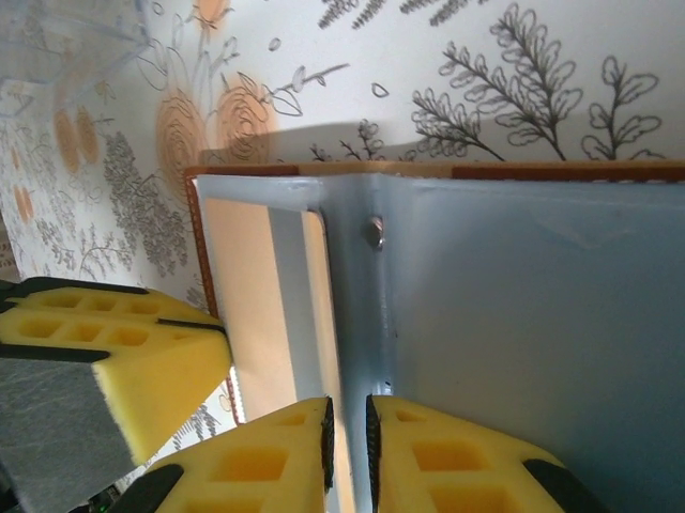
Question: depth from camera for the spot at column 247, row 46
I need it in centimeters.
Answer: From the lens, the spot at column 247, row 46 is about 11.2cm away.

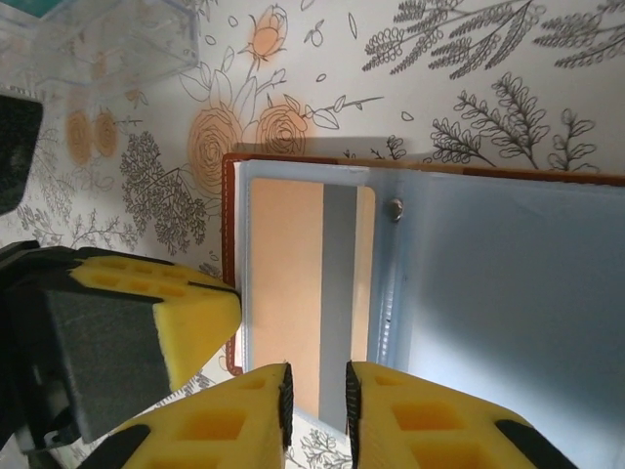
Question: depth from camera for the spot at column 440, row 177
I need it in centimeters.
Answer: From the lens, the spot at column 440, row 177 is about 10.7cm away.

